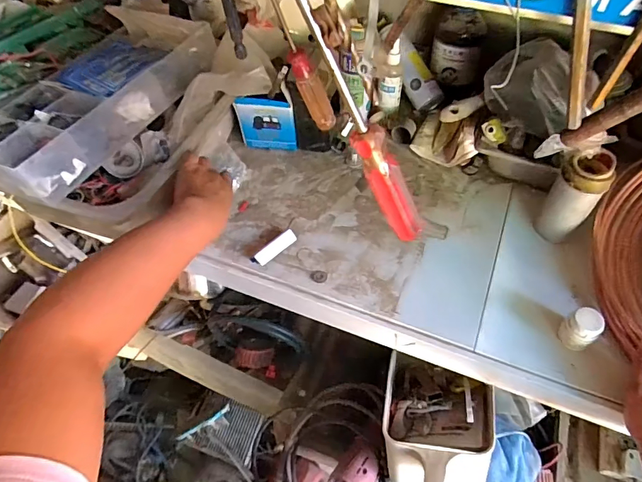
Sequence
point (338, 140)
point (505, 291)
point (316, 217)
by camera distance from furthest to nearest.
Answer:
point (338, 140)
point (316, 217)
point (505, 291)

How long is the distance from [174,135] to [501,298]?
0.469 metres

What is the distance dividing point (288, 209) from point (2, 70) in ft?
1.479

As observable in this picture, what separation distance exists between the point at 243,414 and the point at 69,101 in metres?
0.889

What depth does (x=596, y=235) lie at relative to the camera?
1.629ft

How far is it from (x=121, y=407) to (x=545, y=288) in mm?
1362

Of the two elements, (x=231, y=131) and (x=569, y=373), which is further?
(x=231, y=131)

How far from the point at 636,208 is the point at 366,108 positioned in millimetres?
419

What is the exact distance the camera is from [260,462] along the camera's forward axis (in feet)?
3.631

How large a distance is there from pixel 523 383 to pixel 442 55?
509 millimetres

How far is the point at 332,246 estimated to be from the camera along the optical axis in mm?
568

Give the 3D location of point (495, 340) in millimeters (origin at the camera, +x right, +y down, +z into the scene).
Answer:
(202, 115, 469)

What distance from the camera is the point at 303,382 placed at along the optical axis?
813 mm

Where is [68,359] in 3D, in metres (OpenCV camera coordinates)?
(-0.164, 0.077, 0.290)

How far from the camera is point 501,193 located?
1.952 feet

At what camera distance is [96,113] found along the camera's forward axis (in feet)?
1.624

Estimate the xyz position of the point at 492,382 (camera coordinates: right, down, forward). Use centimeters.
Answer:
(20.0, 16.4, 47.2)

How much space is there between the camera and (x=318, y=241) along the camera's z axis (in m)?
0.575

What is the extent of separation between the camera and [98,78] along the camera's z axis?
1.712 feet

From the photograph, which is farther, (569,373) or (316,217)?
(316,217)

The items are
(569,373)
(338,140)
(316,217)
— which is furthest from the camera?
(338,140)

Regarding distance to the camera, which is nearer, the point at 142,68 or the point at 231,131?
the point at 142,68

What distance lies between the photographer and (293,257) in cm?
55.9
